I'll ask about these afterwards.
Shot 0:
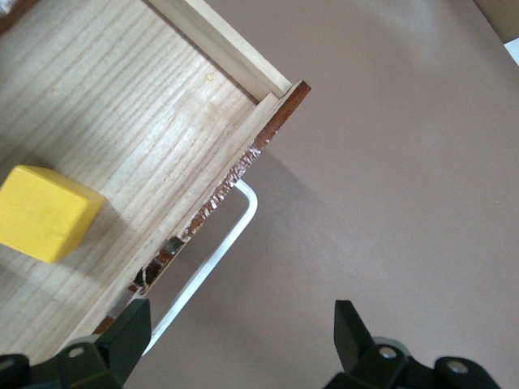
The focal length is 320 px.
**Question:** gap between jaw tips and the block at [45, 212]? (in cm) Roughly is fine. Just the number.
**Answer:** 15

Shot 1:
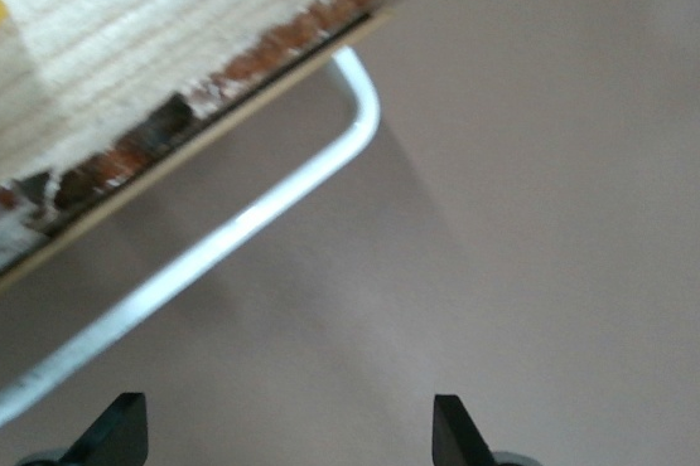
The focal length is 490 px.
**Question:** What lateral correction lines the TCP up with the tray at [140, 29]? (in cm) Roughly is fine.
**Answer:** left: 5

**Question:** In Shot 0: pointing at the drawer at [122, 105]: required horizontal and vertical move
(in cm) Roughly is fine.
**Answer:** left: 10, up: 13

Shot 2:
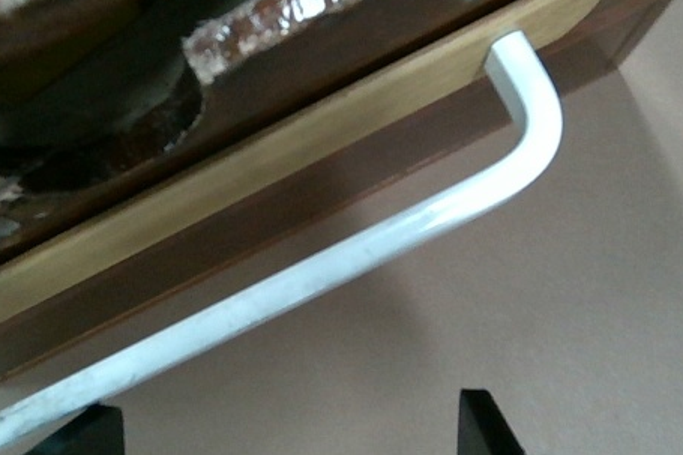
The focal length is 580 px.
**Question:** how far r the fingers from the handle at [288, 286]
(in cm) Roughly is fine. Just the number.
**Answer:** 6

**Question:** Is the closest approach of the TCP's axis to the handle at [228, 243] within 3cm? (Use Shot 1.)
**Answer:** No

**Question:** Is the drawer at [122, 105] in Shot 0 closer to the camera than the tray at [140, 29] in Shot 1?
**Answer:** No

